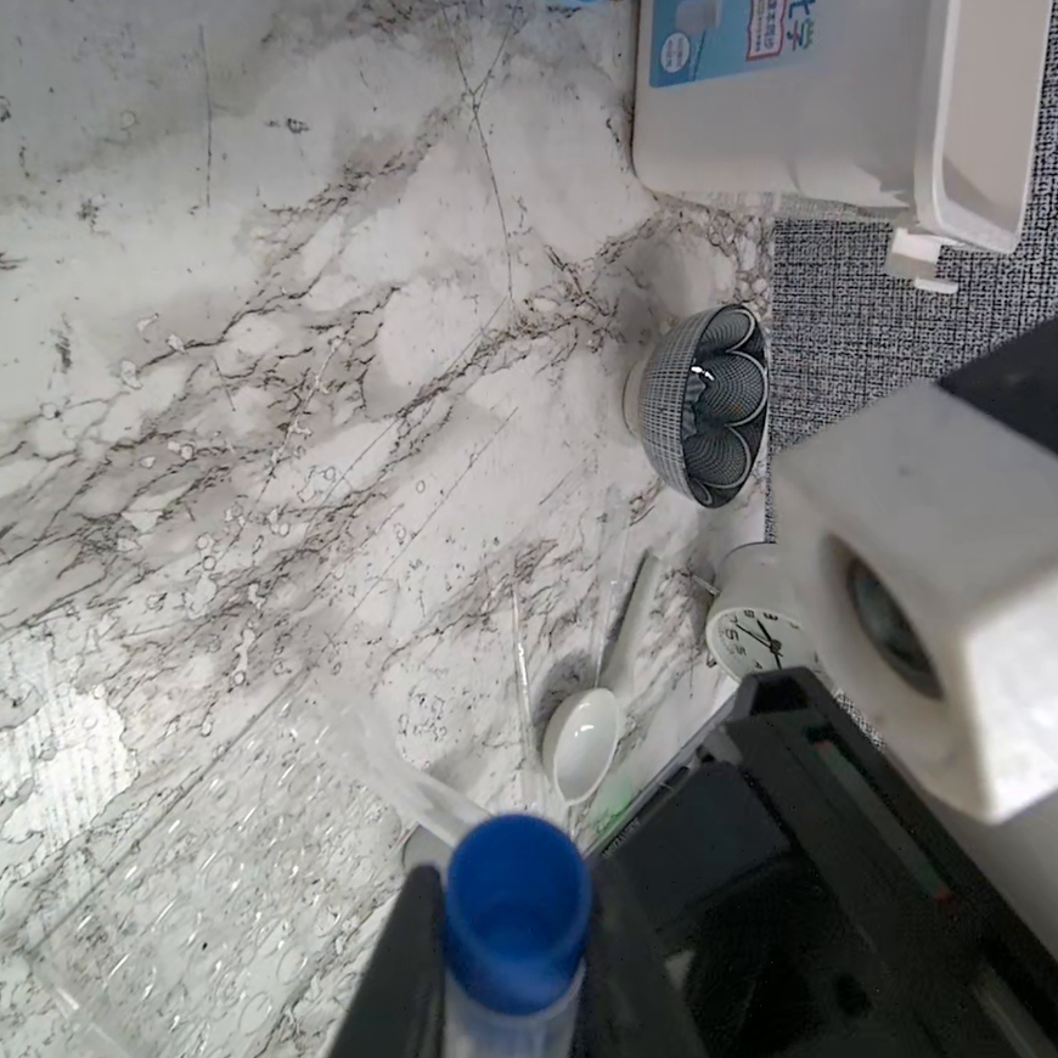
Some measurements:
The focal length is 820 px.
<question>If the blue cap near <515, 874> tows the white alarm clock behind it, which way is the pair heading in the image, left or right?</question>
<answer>left</answer>
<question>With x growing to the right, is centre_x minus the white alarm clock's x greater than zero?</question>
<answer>no</answer>
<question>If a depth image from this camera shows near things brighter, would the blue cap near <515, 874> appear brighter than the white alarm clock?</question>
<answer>yes</answer>
